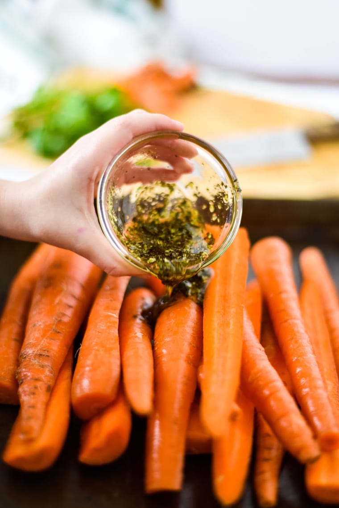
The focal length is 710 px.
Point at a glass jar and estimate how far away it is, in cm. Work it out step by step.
Position in the image: (168, 204)
Endpoints: (149, 134), (190, 275)
Size in pixels = sqrt((190 - 149)^2 + (275 - 134)^2) = 147 px
Real size: about 8.5 cm
Distance from the camera = focal length * real size / size in pixels = 710 * 8.5 / 147 = 41.1 cm
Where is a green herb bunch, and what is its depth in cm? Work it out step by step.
Position in the image: (66, 116)
Endpoints: (14, 131), (130, 97)
Size in pixels = sqrt((130 - 14)^2 + (131 - 97)^2) = 121 px
Real size: about 10.5 cm
Distance from the camera = focal length * real size / size in pixels = 710 * 10.5 / 121 = 61.6 cm
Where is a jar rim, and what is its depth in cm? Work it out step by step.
Position in the image: (168, 136)
Endpoints: (96, 201), (239, 187)
Size in pixels = sqrt((239 - 96)^2 + (201 - 187)^2) = 144 px
Real size: about 7.8 cm
Distance from the camera = focal length * real size / size in pixels = 710 * 7.8 / 144 = 38.5 cm
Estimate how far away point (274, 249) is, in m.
0.47
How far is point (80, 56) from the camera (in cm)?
80.3
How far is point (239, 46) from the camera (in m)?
0.82
